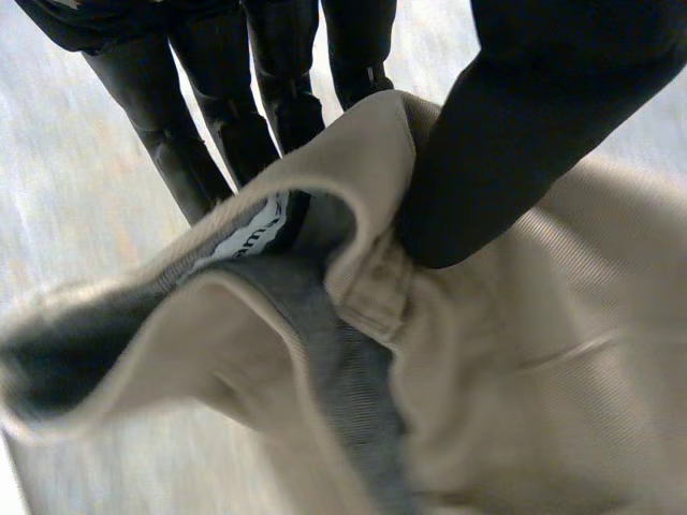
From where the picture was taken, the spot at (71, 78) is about 65 cm away.
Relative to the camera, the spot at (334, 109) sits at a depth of 66 cm.
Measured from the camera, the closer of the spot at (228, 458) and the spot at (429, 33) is the spot at (228, 458).
